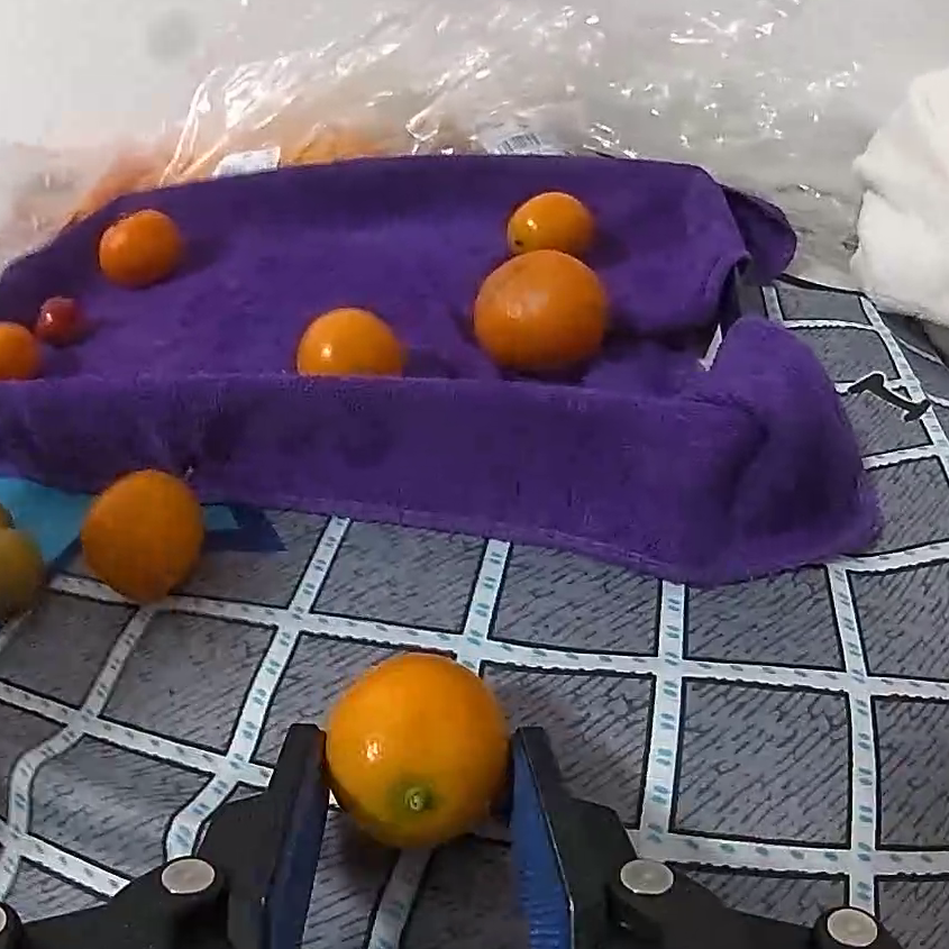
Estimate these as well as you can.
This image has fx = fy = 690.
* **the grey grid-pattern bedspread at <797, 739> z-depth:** 4.6 in
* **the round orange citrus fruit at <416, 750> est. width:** 1.2 in
